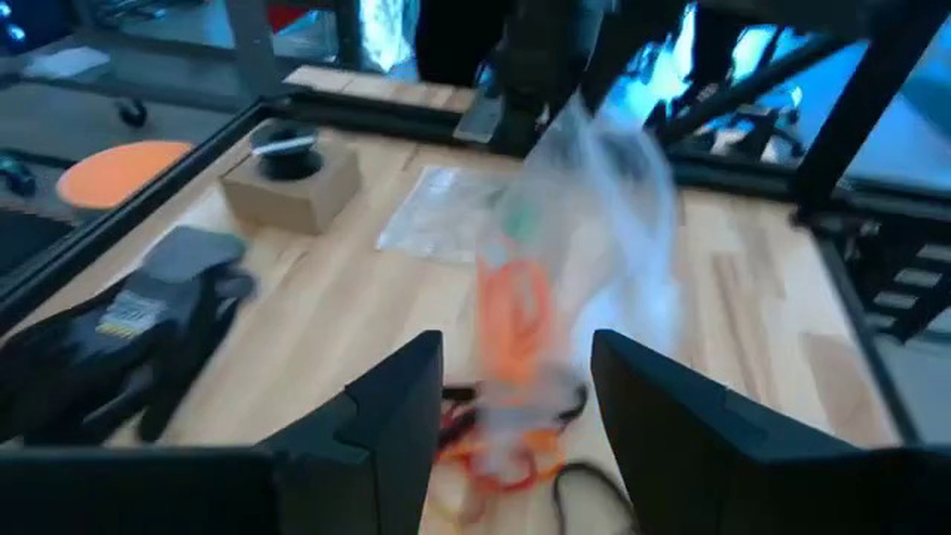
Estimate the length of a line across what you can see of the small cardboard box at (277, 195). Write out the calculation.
Physical size ≈ 14.3 cm
Edges: (230, 206), (361, 178)
Size in pixels = √((361 − 230)² + (206 − 178)²) = 134 px
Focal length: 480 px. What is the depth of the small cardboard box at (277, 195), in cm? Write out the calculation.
Depth = focal length × physical size / size in pixels = 480 × 14.3 / 134 = 51.2 cm
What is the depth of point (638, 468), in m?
0.084
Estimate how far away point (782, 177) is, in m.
0.605
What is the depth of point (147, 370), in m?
0.369
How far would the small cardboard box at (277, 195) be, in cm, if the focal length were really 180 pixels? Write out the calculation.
Depth = focal length × physical size / size in pixels = 180 × 14.3 / 134 = 19.2 cm
